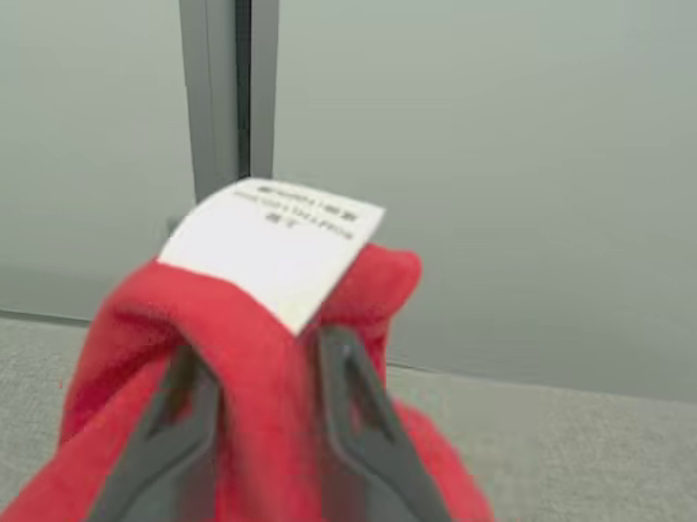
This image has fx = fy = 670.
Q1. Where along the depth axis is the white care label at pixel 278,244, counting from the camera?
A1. 102 millimetres

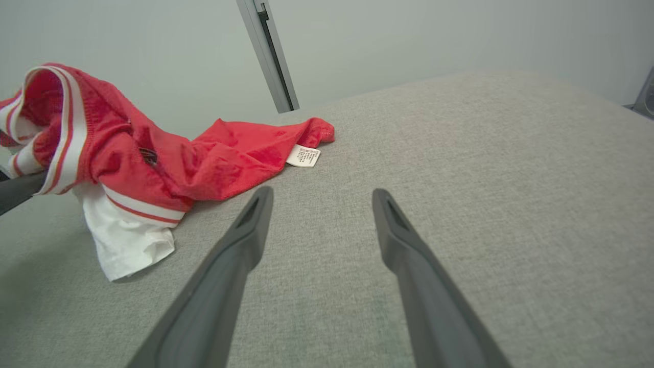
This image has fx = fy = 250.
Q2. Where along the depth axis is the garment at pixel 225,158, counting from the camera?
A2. 240 millimetres

